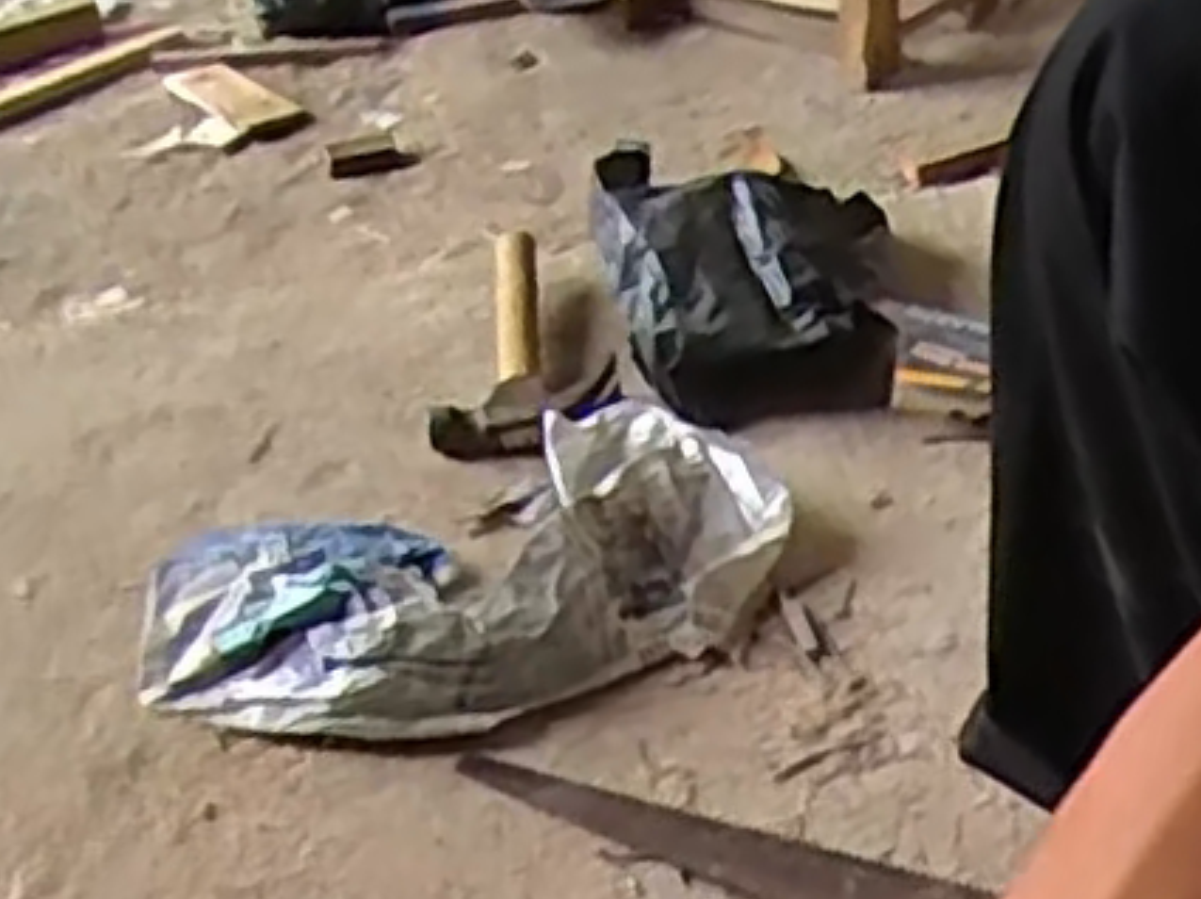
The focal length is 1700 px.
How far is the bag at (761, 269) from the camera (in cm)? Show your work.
Opposite edges: (592, 231), (885, 231)
True size ~ 20.0 cm
Size in pixels = 885 - 592 = 293 px
Distance from the camera = focal length * true size / size in pixels = 1700 * 20.0 / 293 = 116.0 cm
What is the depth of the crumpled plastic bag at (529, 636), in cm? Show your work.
Opposite edges: (137, 702), (780, 483)
True size ~ 38.9 cm
Size in pixels = sqrt((780 - 137)**2 + (702 - 483)**2) = 679 px
Distance from the camera = focal length * true size / size in pixels = 1700 * 38.9 / 679 = 97.4 cm
